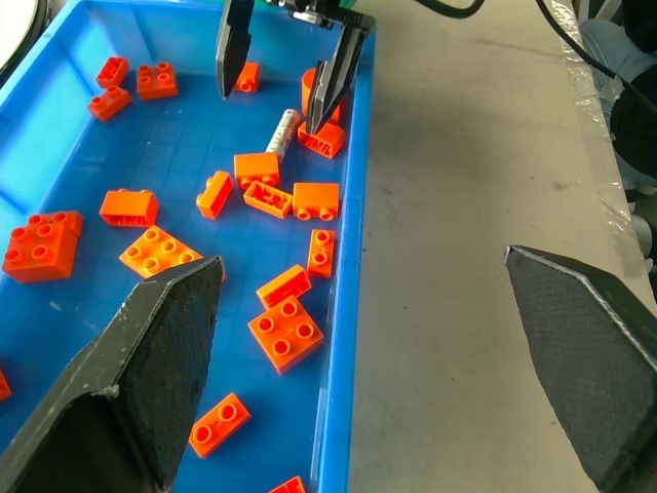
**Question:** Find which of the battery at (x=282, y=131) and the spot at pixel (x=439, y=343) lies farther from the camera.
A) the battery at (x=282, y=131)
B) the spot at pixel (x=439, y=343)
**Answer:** A

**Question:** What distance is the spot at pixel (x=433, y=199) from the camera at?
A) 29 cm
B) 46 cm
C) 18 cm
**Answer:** A

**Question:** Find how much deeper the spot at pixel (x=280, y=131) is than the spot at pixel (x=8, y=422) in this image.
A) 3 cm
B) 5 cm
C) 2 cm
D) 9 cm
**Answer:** D

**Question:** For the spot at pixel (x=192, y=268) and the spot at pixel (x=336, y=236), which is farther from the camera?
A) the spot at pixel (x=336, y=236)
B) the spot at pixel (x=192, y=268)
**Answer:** A

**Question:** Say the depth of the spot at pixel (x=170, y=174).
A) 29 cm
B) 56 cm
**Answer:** A

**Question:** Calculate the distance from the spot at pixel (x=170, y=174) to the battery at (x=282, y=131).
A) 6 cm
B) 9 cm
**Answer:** B

